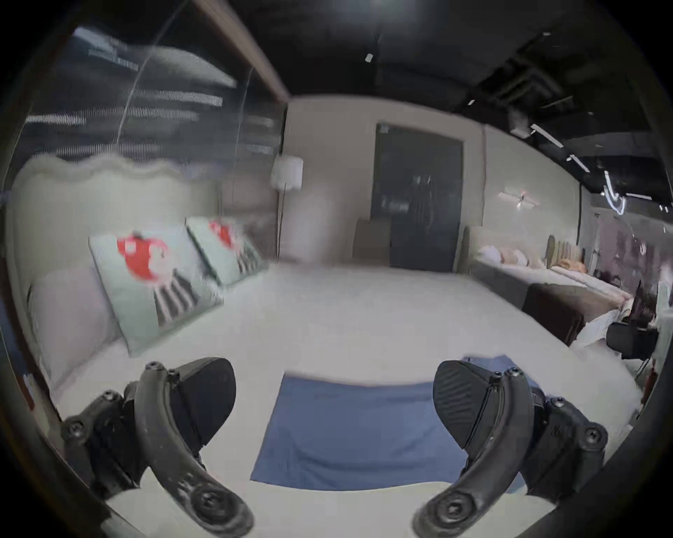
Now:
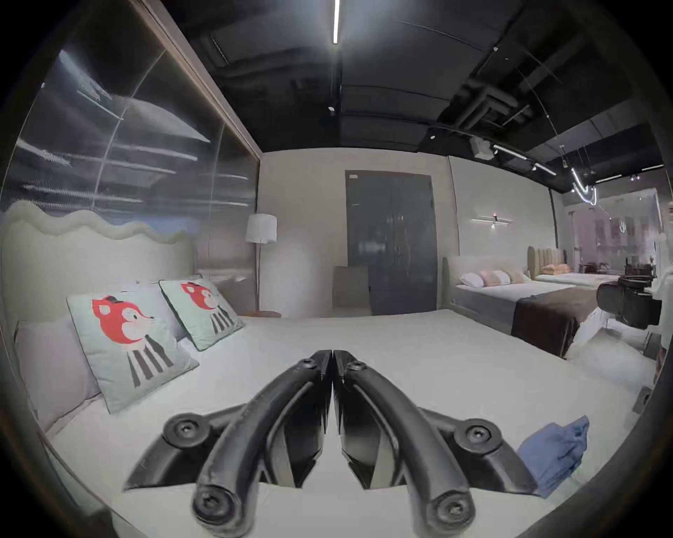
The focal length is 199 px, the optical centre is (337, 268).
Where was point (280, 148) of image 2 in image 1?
[311, 92]
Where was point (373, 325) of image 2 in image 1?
[394, 277]
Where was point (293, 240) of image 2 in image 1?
[317, 187]
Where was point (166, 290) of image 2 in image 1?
[193, 228]
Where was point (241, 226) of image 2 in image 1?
[265, 168]
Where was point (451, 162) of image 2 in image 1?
[486, 131]
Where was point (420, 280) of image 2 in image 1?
[439, 243]
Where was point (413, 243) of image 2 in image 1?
[437, 205]
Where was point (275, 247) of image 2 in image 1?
[299, 192]
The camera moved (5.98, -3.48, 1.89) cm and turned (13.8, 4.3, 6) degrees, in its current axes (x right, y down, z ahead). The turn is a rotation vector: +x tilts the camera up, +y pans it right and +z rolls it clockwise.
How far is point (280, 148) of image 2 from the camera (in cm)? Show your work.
In image 1: (311, 92)
Lens distortion: too large to triangulate
Estimated depth ≈ 282.1 cm
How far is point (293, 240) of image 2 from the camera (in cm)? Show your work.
In image 1: (317, 187)
Lens distortion: small
Without the rotation = (317, 187) rotated by (-13.8, -4.3, -6) degrees = (298, 241)
Shift in x = 298 − 293 = 5 px, too small to triangulate
Estimated depth ≈ 283.9 cm
